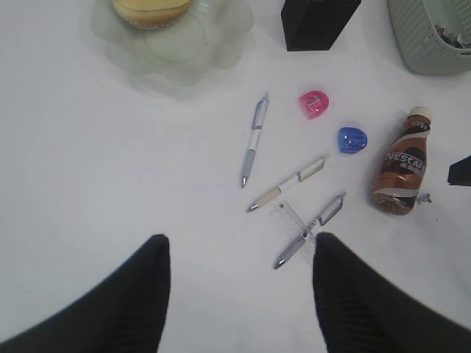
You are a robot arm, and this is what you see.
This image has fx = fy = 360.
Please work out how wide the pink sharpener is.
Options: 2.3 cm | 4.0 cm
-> 4.0 cm
